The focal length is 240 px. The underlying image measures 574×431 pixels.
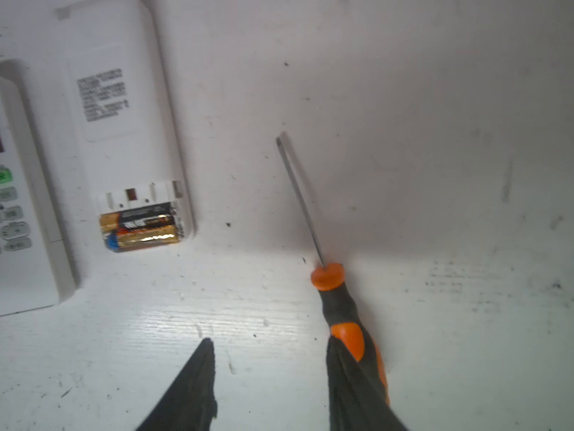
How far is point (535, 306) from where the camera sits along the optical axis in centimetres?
14.8

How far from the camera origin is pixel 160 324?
0.501 feet

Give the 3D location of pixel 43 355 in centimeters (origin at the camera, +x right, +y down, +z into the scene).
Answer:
(-16.8, 9.0, 15.7)

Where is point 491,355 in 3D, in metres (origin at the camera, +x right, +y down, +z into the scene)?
(0.120, 0.077, 0.152)

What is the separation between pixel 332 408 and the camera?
0.09 m

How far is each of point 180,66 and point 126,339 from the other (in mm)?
164

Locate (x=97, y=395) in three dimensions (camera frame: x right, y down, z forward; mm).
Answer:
(-132, 117, 160)

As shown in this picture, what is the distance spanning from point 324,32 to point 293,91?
3.2 cm

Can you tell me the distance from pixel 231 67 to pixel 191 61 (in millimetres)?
23

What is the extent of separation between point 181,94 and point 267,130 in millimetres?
53

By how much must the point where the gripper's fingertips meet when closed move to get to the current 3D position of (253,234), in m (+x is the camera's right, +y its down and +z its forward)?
(-0.013, -0.039, 0.049)

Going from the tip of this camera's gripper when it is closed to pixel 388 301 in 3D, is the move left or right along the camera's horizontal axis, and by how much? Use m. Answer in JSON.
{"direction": "right", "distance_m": 0.067}

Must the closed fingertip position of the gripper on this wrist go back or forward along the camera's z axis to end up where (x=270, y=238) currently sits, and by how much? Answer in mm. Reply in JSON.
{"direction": "forward", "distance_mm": 50}

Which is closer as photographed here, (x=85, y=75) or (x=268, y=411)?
(x=85, y=75)

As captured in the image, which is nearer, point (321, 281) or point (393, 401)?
point (321, 281)

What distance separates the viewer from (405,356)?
0.15m

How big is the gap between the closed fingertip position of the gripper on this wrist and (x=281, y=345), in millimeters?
65

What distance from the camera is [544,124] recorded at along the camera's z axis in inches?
5.31

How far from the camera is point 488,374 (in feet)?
0.50

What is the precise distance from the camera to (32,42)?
0.13 meters

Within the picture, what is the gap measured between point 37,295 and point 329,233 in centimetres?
17.8

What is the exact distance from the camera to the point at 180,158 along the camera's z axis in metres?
0.14

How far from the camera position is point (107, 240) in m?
0.13

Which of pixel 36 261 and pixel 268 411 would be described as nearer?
pixel 36 261

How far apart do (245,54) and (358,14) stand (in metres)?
0.06
